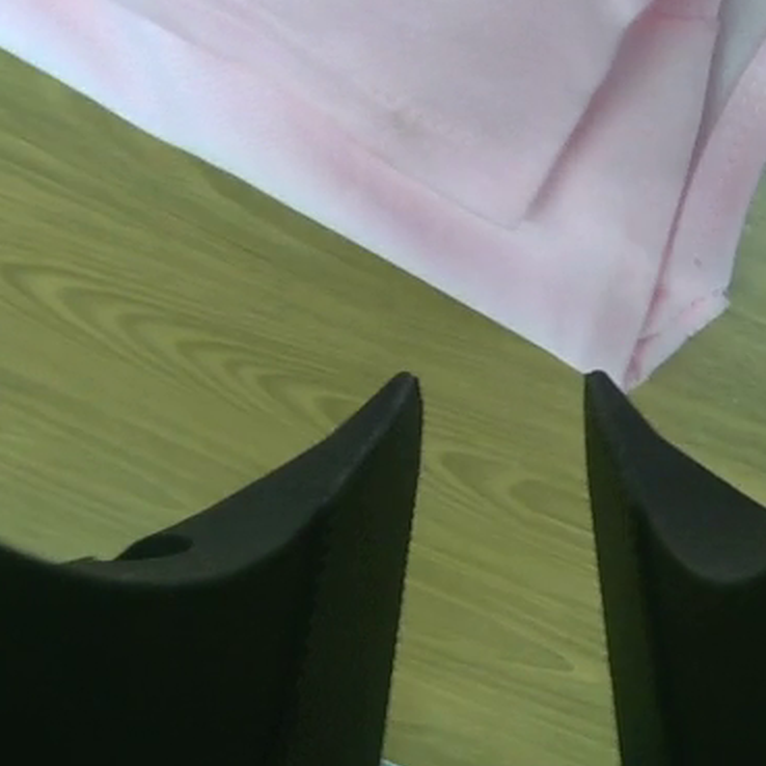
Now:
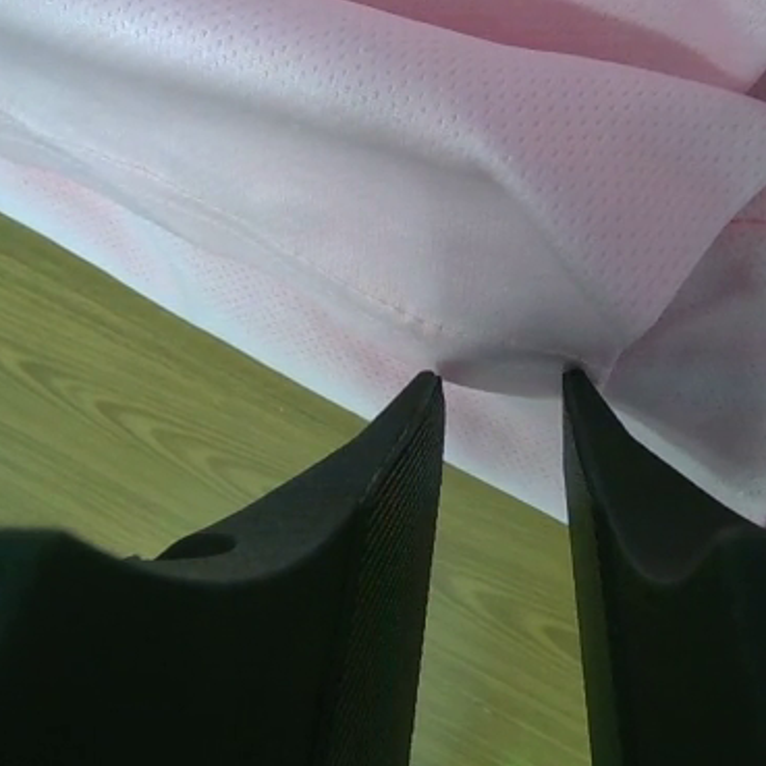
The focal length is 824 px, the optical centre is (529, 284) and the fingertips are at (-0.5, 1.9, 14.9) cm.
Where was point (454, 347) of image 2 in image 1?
[429, 137]
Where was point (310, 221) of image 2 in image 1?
[332, 9]
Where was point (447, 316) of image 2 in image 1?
[431, 104]
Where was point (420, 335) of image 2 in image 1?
[401, 123]
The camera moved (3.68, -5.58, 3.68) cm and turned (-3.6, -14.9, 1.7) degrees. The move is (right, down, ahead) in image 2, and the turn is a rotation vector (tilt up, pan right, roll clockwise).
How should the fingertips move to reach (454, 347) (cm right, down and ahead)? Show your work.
In image 1: (429, 137)
Lens distortion: small
Corrected for the turn = (429, 137) rotated by (3.6, 14.9, -1.7) degrees = (639, 82)
Shift in y = 82 - 347 = -265 px
Pixels from centre = 82 - 284 = -202 px
Depth = (focal length * move down - pixels from centre * move ahead) / shift = (824 * (-5.58) - (-202) * 3.68) / (-265) = (-4597.92 - (-743.36)) / (-265) = -3854.56 / (-265) = 14.5 cm
Right of the camera = (x - centre x) * depth / focal length = (454 - 529) * 14.5 / 824 = -1.3 cm
Down from the camera = (y - centre y) * depth / focal length = (347 - 284) * 14.5 / 824 = 1.1 cm
Offset = (right, down, depth) - fingertips = (-1.3, 1.1, 14.5) - (-0.5, 1.9, 14.9) = (-0.8, -0.8, -0.4) cm
Is that point where the fingertips would close? yes
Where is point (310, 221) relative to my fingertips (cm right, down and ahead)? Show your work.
In image 1: (332, 9)
Lens distortion: small
Corrected for the turn = (332, 9) rotated by (3.6, 14.9, -1.7) degrees = (539, -38)
Shift in y = -38 - 221 = -259 px
Pixels from centre = -38 - 284 = -322 px
Depth = (focal length * move down - pixels from centre * move ahead) / shift = (824 * (-5.58) - (-322) * 3.68) / (-259) = (-4597.92 - (-1184.96)) / (-259) = -3412.96 / (-259) = 13.2 cm
Right of the camera = (x - centre x) * depth / focal length = (310 - 529) * 13.2 / 824 = -3.5 cm
Down from the camera = (y - centre y) * depth / focal length = (221 - 284) * 13.2 / 824 = -1.0 cm
Offset = (right, down, depth) - fingertips = (-3.5, -1.0, 13.2) - (-0.5, 1.9, 14.9) = (-3.0, -2.9, -1.7) cm
Is that point where the fingertips would close? no
